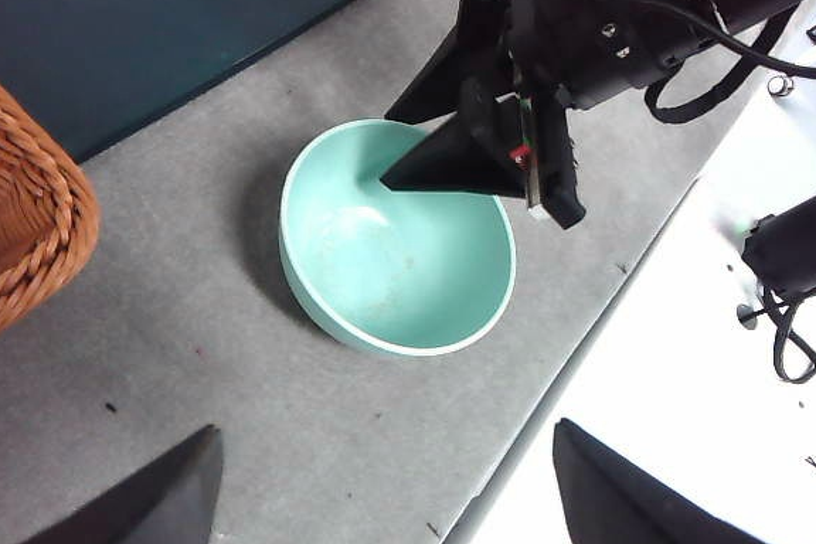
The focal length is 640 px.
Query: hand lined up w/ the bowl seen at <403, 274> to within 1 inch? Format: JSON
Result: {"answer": false}
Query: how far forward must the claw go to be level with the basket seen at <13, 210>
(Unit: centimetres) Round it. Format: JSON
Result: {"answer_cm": 14}
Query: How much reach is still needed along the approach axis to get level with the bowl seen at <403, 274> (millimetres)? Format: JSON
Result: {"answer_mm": 230}
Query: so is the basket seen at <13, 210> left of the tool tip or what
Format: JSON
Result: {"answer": true}
